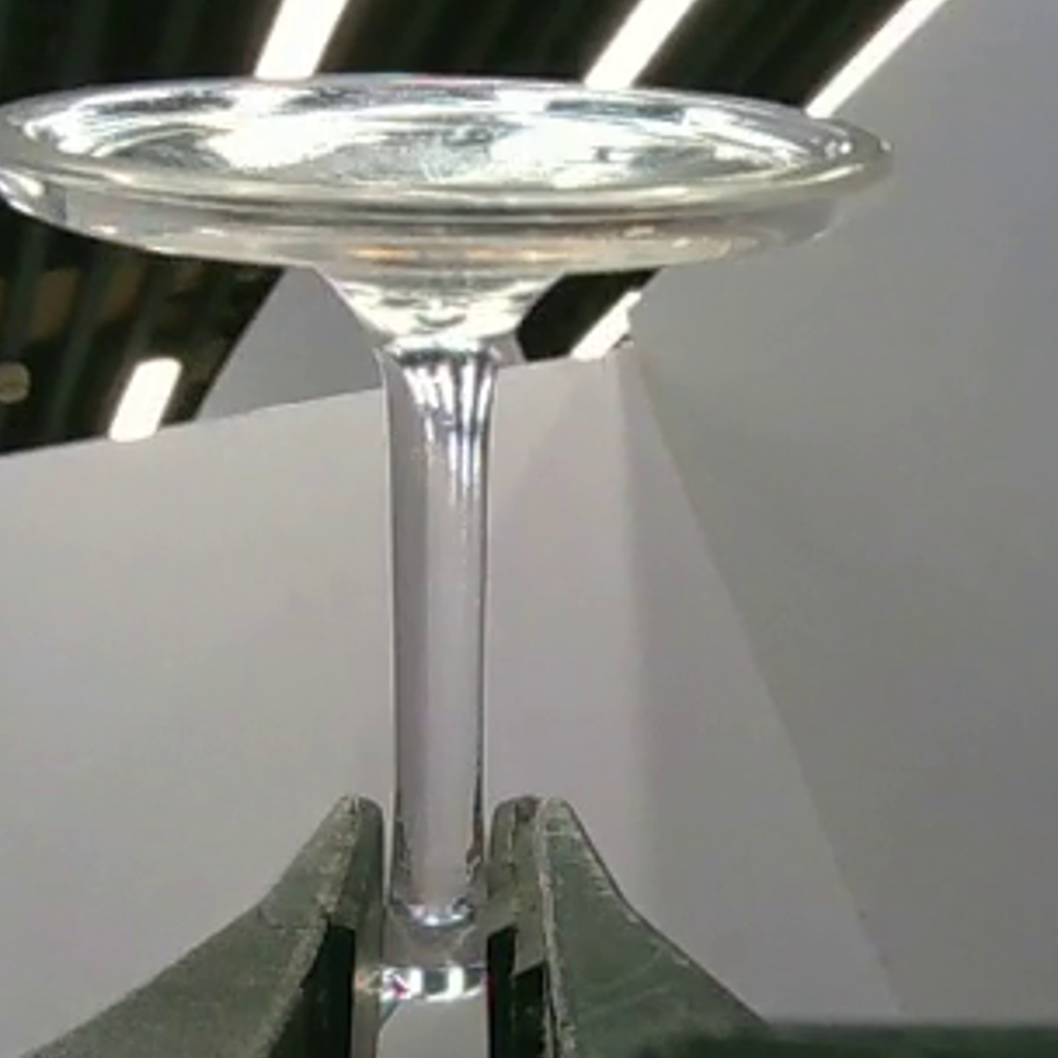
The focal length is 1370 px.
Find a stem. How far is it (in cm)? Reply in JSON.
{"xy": [433, 377], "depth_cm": 11.4}
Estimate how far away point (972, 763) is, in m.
0.813
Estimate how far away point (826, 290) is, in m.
0.821
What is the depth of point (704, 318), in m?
0.913
